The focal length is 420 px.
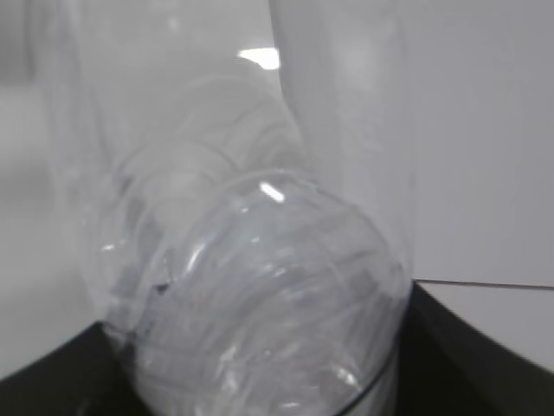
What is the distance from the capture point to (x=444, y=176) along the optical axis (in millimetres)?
316

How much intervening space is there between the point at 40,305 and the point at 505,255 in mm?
292

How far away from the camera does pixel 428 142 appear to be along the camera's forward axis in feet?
1.044

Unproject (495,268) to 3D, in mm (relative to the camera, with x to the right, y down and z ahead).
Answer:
(155, 54, 307)

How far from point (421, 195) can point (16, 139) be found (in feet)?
0.882

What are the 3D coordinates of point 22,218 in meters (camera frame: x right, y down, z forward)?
(-0.129, 0.013, 0.215)

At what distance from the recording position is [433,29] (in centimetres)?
30.2

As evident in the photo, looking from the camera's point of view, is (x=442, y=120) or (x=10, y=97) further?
(x=442, y=120)

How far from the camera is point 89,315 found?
0.234 metres

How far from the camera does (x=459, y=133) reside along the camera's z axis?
30.4cm

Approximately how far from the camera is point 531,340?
0.991 feet

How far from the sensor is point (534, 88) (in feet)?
0.889

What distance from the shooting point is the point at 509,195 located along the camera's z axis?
0.957 ft

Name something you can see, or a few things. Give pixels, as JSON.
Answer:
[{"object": "ribbed clear bottle", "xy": [252, 277]}]

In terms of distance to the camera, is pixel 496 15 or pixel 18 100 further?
pixel 496 15

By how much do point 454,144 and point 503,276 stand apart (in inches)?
3.95

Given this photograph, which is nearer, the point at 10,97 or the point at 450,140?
the point at 10,97

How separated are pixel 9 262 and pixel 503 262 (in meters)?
0.304
